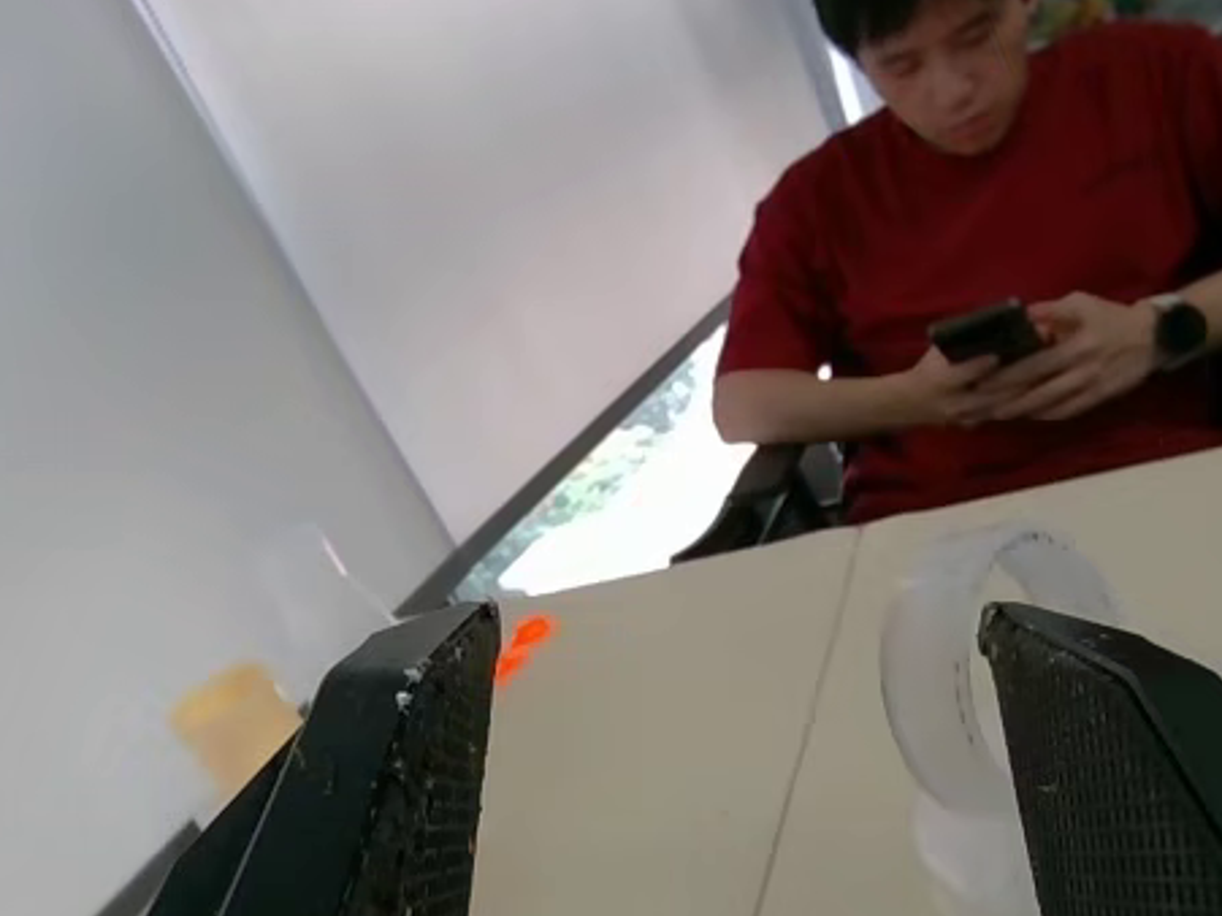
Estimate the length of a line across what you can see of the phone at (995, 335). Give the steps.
True span ≈ 7.6 cm
Opposite edges: (941, 354), (1033, 323)
Apparent span = √((1033 − 941)² + (354 − 323)²) = 97 px
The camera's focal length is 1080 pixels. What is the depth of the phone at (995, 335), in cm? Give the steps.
Depth = focal length × true span ÷ apparent span = 1080 × 7.6 ÷ 97 = 84.6 cm
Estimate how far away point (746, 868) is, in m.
0.440
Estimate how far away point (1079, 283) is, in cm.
100.4
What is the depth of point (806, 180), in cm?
112.3
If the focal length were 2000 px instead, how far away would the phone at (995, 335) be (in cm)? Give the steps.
Depth = focal length × true span ÷ apparent span = 2000 × 7.6 ÷ 97 = 156.7 cm
